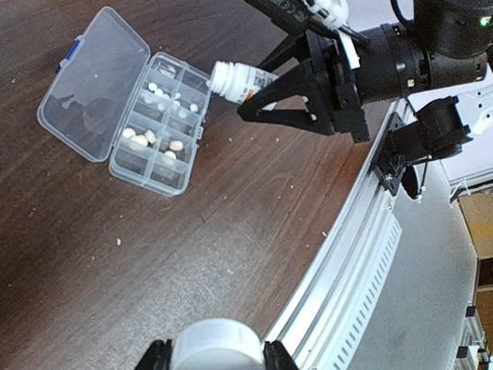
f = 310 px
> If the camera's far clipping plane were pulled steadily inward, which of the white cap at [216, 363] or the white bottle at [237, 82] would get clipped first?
the white bottle
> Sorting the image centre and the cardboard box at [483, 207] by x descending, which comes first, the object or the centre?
the object
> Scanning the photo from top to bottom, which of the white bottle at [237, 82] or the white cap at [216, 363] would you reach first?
the white bottle
